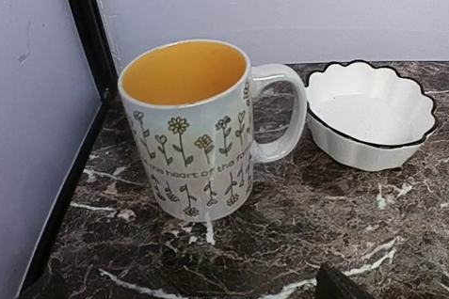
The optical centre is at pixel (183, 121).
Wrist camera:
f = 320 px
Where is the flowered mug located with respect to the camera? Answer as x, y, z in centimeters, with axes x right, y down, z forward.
(0.3, -2.3, 25.0)
